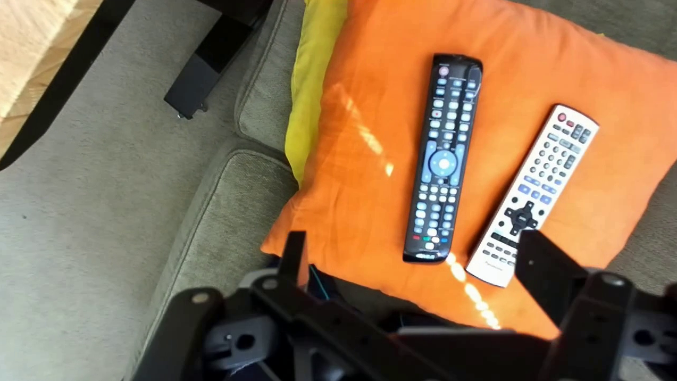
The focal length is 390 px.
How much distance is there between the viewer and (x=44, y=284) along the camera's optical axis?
119.2 centimetres

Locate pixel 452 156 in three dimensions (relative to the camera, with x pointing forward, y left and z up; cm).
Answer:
(38.0, -11.1, 3.3)

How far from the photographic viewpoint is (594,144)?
398mm

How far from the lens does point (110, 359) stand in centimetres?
127.7

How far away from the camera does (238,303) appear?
0.115m

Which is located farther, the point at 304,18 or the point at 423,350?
the point at 304,18

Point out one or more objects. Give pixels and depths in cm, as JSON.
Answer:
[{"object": "grey remote controller", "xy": [535, 197], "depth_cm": 39.5}, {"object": "black remote controller", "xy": [444, 164], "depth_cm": 38.3}, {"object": "soft orange cushion", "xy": [498, 159], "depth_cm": 40.0}]

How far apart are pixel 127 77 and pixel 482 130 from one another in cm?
95.6

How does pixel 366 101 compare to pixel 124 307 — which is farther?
pixel 124 307

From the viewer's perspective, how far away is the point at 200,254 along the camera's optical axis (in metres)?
0.670

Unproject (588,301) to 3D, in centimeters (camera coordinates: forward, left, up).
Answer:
(9.7, -6.3, -2.8)

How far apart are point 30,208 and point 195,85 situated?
64.8cm

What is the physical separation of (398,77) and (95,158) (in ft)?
3.301

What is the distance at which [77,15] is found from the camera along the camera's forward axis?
35.6 cm

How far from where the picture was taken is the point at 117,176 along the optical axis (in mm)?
1099

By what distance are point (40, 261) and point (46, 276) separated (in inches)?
2.07

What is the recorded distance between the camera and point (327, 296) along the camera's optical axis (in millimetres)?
576

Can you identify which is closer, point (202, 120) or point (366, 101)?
point (366, 101)
